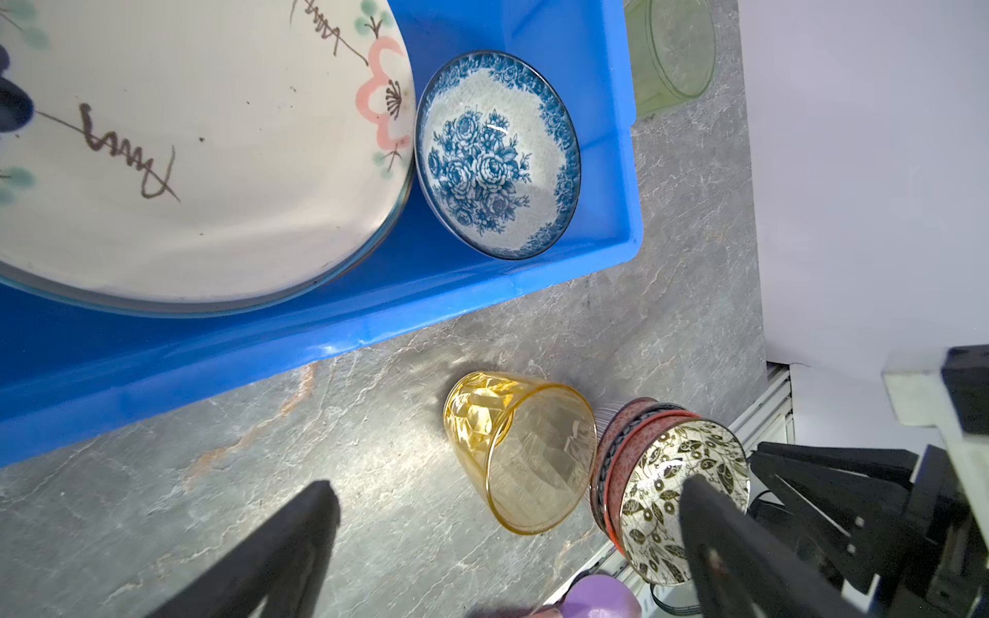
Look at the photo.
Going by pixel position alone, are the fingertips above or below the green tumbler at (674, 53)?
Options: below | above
below
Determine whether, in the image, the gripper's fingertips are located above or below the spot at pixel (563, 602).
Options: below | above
above
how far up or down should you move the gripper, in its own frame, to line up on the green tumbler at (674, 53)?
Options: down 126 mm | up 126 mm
up 126 mm
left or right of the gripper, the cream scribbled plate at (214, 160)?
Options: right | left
left
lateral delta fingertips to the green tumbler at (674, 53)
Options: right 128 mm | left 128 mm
right 128 mm
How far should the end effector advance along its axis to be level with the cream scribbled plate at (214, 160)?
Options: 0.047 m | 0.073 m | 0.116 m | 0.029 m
0.116 m
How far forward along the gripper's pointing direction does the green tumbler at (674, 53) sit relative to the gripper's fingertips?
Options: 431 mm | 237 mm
237 mm
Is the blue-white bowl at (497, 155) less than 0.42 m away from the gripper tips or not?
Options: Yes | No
Yes
